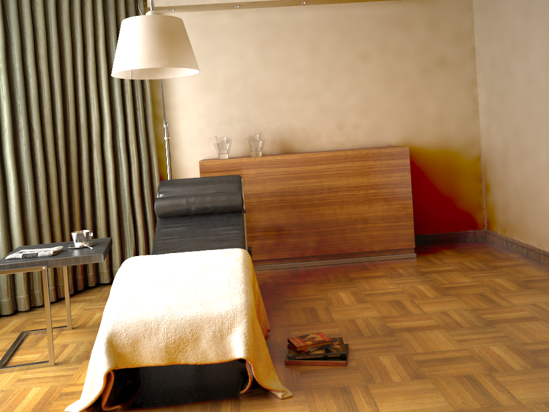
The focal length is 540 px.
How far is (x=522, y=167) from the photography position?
408cm

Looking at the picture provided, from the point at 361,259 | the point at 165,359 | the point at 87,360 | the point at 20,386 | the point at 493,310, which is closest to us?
the point at 165,359

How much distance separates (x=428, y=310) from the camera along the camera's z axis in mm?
3130

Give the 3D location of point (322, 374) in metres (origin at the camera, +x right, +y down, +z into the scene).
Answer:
(0.21, 0.73, 2.41)

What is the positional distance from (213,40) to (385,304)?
8.61 feet

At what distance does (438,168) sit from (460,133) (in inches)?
14.6

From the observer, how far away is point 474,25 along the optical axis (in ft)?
15.1

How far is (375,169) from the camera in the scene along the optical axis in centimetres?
426

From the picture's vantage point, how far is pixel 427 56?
181 inches

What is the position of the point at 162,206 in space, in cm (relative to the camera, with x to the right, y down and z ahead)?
(-72, 0, 344)

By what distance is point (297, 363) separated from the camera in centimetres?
252

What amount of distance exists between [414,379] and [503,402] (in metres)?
0.36

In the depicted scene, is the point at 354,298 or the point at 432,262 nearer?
the point at 354,298

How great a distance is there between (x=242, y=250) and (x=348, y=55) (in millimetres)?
2596

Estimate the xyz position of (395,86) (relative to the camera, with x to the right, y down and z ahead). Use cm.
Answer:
(107, -105, 463)

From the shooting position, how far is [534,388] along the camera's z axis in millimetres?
2163

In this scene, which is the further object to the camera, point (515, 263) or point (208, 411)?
point (515, 263)

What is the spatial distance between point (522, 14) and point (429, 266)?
1.98 m

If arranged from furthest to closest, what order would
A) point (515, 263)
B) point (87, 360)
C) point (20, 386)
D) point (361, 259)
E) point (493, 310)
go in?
point (361, 259)
point (515, 263)
point (493, 310)
point (87, 360)
point (20, 386)

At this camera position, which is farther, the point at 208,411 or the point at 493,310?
the point at 493,310

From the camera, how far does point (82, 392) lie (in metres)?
2.40

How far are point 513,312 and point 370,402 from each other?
127cm

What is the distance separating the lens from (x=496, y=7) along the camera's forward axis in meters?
4.18
